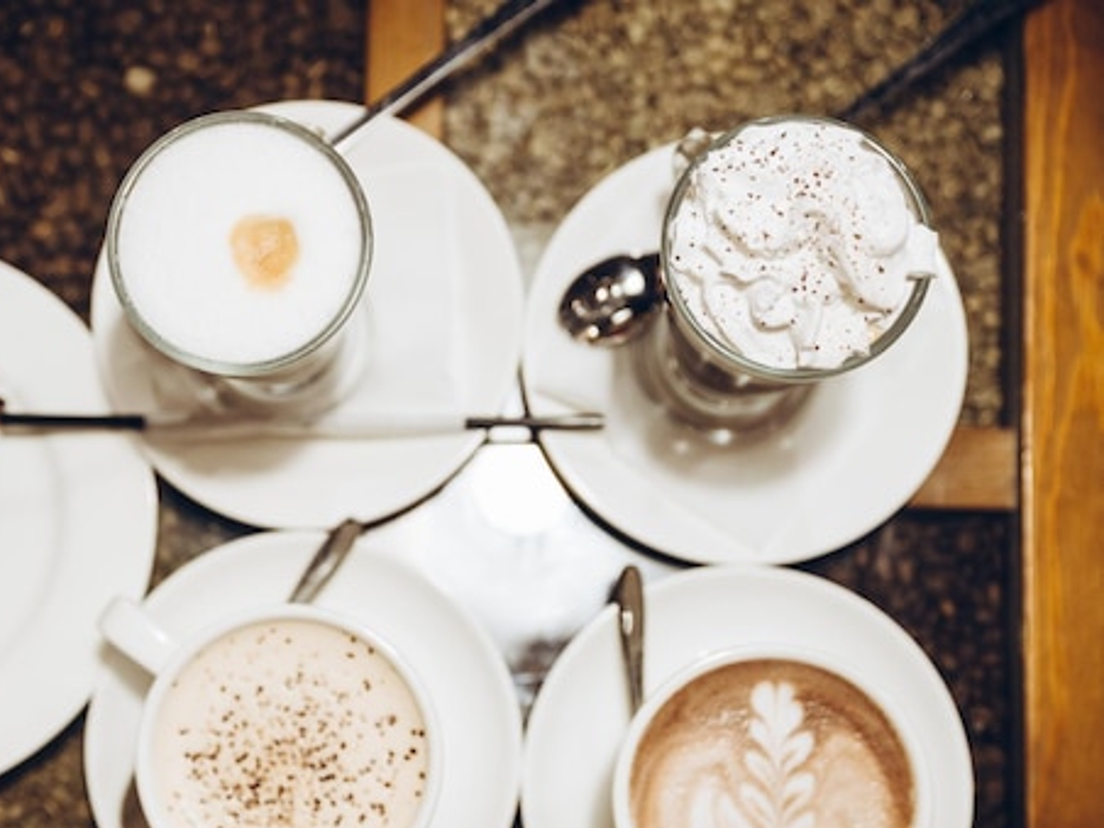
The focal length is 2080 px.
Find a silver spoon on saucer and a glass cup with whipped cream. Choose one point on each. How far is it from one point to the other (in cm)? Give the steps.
Silver spoon on saucer: pixel (631, 628), depth ≈ 68.3 cm
Glass cup with whipped cream: pixel (782, 269), depth ≈ 63.6 cm
Difference across the image ≈ 11.9 cm
Depth difference = 68.3 - 63.6 = 4.7 cm
Straight-line distance = √(difference across the image² + depth difference²) = √(11.9² + 4.7²) = 12.8 cm
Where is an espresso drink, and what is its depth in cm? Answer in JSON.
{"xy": [291, 755], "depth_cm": 67.1}
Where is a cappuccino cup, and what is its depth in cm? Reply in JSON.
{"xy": [760, 807], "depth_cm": 66.3}
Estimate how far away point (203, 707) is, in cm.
66.8
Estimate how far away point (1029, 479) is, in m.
0.70
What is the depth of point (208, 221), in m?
0.66
